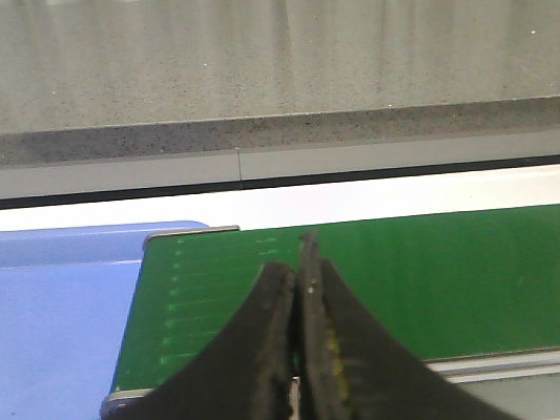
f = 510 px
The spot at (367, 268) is 0.062 meters above the table.
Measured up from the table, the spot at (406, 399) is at 0.271 meters.
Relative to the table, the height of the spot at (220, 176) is 0.016 meters.
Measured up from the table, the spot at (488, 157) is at 0.015 meters.
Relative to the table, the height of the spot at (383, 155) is 0.029 meters.
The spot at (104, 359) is 0.000 meters above the table.
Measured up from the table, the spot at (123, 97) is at 0.093 meters.
